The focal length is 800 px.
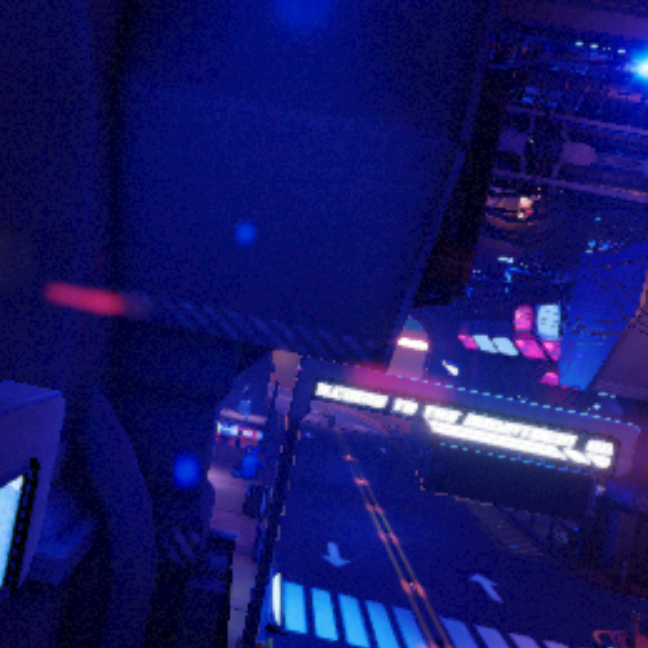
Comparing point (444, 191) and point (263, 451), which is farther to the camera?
point (263, 451)

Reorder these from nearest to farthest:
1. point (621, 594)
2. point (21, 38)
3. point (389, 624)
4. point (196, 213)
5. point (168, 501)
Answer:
1. point (21, 38)
2. point (196, 213)
3. point (168, 501)
4. point (389, 624)
5. point (621, 594)

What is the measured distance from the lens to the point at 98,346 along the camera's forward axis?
13.4 m

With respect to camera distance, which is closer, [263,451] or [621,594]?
[621,594]

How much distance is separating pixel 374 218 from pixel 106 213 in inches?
163

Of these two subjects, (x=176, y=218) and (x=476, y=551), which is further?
(x=476, y=551)

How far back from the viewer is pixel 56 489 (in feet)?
39.9

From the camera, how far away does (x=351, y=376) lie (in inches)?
507

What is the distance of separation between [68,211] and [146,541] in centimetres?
568

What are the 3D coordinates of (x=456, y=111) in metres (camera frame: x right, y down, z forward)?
(1.75, -2.93, 11.45)

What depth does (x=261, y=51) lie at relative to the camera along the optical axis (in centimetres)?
1130

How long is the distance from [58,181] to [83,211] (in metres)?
0.55

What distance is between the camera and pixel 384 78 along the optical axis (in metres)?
11.4

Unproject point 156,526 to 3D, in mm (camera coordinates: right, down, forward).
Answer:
(-3226, 3837, 14779)

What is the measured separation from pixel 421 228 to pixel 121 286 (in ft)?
17.6

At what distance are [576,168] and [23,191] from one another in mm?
22055

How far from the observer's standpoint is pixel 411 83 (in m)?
11.4

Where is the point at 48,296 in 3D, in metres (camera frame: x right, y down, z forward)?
(-4.11, -0.40, 11.42)

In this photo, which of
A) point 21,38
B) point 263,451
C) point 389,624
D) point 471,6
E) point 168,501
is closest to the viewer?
point 21,38

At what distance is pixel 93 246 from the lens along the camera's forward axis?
1177 centimetres

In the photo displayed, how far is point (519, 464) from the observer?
1302cm

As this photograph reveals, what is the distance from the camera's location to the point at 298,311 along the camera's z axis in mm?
14016

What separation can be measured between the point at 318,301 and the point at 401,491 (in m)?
32.7
